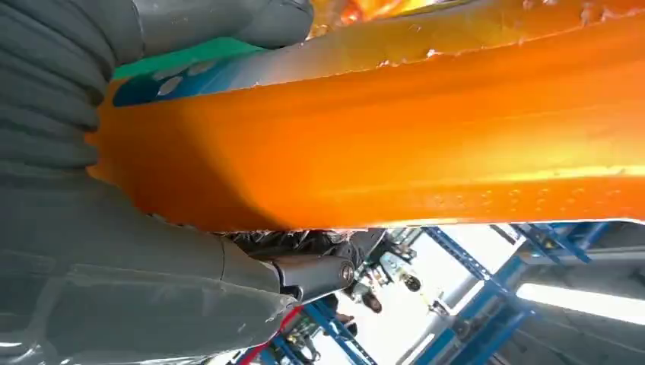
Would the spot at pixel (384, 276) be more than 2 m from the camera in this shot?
Yes.
